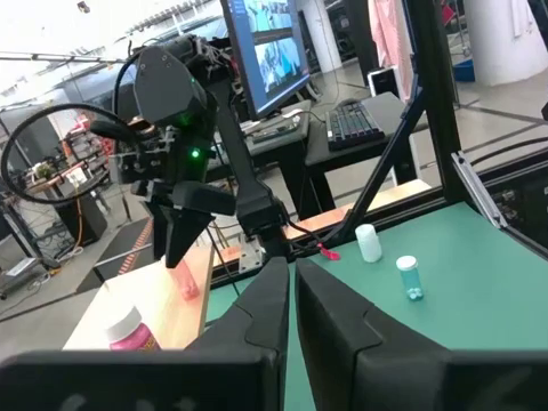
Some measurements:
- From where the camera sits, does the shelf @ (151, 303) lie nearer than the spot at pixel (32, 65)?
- yes
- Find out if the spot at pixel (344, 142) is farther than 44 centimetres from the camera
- yes
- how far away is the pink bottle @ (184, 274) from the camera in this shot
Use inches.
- 18 inches.
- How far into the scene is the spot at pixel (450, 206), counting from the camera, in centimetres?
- I'd estimate 72 centimetres.
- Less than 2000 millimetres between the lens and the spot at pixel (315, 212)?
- yes
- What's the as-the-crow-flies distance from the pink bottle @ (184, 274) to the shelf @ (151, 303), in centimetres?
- Around 7 centimetres.
